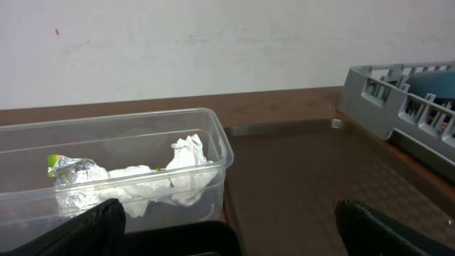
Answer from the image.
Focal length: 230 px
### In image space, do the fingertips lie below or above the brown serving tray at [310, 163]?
below

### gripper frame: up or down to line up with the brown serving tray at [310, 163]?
down

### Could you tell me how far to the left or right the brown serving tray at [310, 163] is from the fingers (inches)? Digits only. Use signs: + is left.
-5.4

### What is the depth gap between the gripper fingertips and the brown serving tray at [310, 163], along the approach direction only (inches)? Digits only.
9.9

